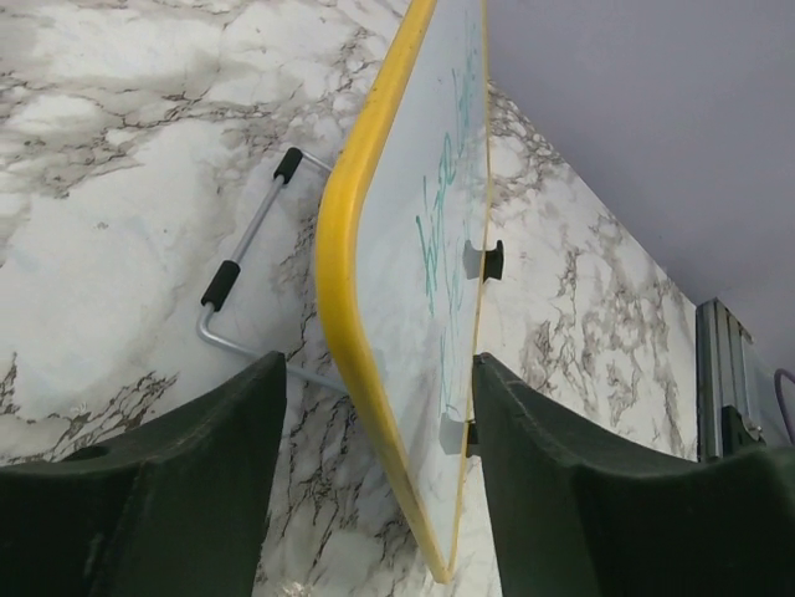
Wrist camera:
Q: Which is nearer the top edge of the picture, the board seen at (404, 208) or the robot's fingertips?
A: the board seen at (404, 208)
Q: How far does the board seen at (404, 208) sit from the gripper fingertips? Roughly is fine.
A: 2 inches
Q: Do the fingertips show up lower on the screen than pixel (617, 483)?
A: no
